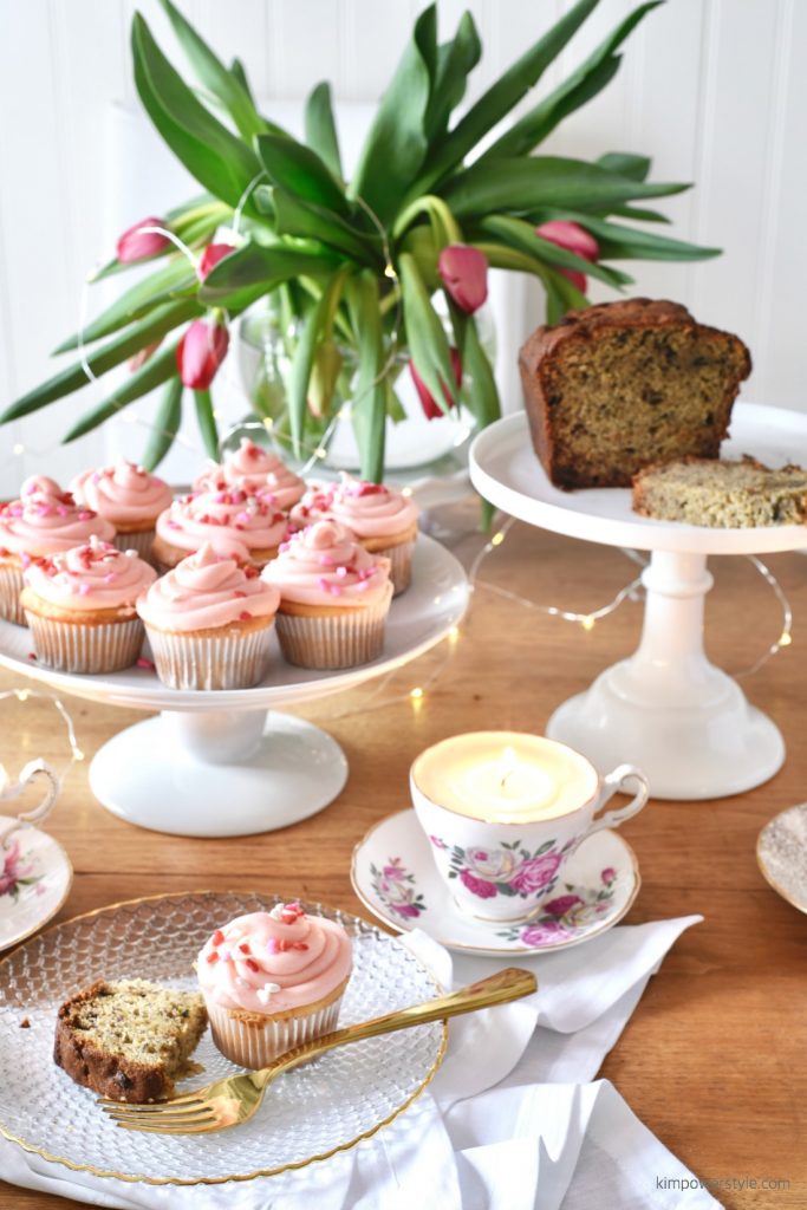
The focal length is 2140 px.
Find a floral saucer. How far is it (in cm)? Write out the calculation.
Position in the image: (438, 915)
Edge pixels: (351, 878), (632, 903)
Span in pixels = √((632 - 351)² + (903 - 878)²) = 282 px
True span ≈ 14.0 cm
Distance from the camera = focal length × true span / span in pixels = 2140 × 14.0 / 282 = 106.2 cm
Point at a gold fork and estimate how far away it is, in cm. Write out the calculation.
Position in the image: (254, 1082)
Edge pixels: (123, 1126), (531, 974)
Span in pixels = √((531 - 123)² + (1126 - 974)²) = 435 px
True span ≈ 18.4 cm
Distance from the camera = focal length × true span / span in pixels = 2140 × 18.4 / 435 = 90.5 cm
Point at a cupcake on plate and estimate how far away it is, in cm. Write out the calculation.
Position in the image: (273, 981)
Edge pixels: (217, 1047), (325, 918)
Span in pixels = √((325 - 217)² + (1047 - 918)²) = 168 px
True span ≈ 7.3 cm
Distance from the camera = focal length × true span / span in pixels = 2140 × 7.3 / 168 = 93.0 cm
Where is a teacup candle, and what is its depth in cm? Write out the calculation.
Position in the image: (512, 815)
Edge pixels: (427, 836), (645, 782)
Span in pixels = √((645 - 427)² + (836 - 782)²) = 225 px
True span ≈ 10.9 cm
Distance from the camera = focal length × true span / span in pixels = 2140 × 10.9 / 225 = 103.7 cm
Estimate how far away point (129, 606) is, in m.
1.135
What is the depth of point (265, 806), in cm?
115.1
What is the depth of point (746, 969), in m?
1.028
